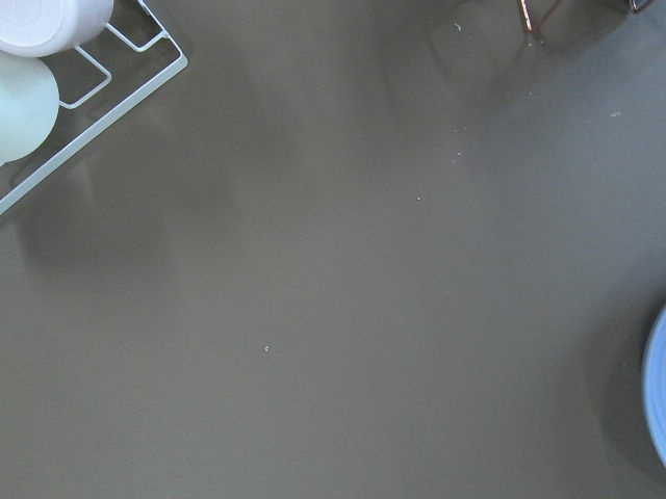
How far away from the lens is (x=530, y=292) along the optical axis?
387 mm

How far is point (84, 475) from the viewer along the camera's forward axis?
38.4cm

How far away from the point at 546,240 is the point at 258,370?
25.4cm

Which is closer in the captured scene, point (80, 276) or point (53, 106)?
point (53, 106)

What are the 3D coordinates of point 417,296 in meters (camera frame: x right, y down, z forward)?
(0.068, 0.036, 0.388)

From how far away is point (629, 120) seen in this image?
394 mm

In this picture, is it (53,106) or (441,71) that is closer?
(53,106)

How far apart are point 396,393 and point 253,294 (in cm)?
13.9

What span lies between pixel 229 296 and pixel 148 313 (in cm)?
6.7

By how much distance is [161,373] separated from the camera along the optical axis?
0.388 metres

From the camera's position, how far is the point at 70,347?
0.390 m

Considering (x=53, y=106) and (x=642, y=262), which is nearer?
(x=53, y=106)

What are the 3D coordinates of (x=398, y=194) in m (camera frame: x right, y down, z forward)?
(0.052, -0.047, 0.393)

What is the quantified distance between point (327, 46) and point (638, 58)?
257mm

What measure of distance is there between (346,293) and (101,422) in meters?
0.221

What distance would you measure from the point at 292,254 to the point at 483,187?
0.163 metres

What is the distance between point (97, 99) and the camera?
0.400m

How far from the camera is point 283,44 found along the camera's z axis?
0.401 meters

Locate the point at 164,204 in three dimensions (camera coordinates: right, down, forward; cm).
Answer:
(-13.8, -3.9, 39.6)

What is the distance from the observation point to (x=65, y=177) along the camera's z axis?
0.398 metres

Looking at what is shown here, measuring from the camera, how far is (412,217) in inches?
15.43
